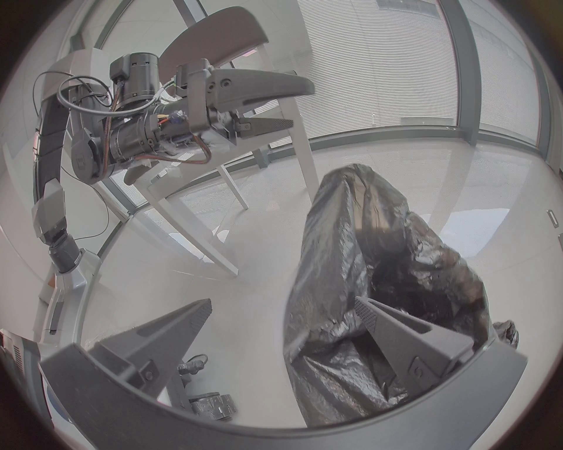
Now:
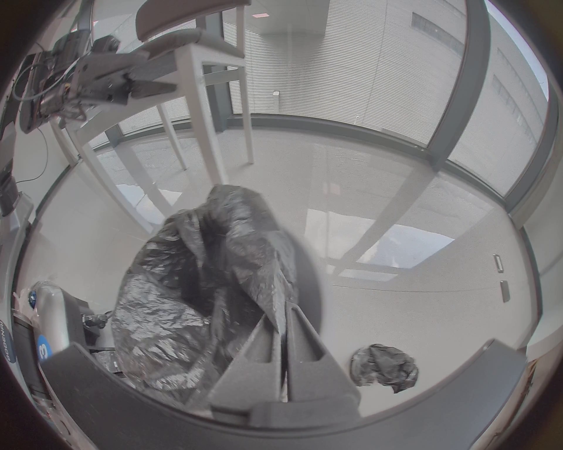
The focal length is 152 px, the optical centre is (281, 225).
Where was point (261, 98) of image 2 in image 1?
hidden
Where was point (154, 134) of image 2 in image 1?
[203, 182]
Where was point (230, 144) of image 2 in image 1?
[279, 177]
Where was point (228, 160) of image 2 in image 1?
[286, 191]
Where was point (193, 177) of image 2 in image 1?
[259, 214]
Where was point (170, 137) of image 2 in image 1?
[227, 179]
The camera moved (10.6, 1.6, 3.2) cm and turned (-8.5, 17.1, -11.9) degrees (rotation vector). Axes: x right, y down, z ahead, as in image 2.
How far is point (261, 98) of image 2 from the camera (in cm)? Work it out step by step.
In image 1: hidden, so can't triangulate
Depth by eye ~ 78.2 cm
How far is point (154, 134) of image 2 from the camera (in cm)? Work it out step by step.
In image 1: (203, 182)
Lens distortion: too large to triangulate
Depth by eye ~ 95.8 cm
